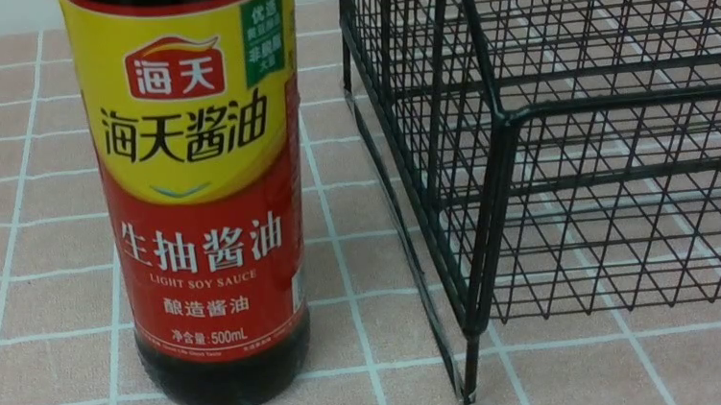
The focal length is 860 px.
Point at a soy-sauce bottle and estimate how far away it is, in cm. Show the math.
Location: (196, 201)
Edges: (101, 182), (298, 173)
Apparent size = √((298 - 101)² + (182 - 173)²) = 197 px
Actual size ≈ 5.8 cm
Depth = focal length · actual size / apparent size = 860 · 5.8 / 197 = 25.3 cm
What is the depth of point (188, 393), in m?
0.30
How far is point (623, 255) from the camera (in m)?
0.35
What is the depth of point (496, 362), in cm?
32.0
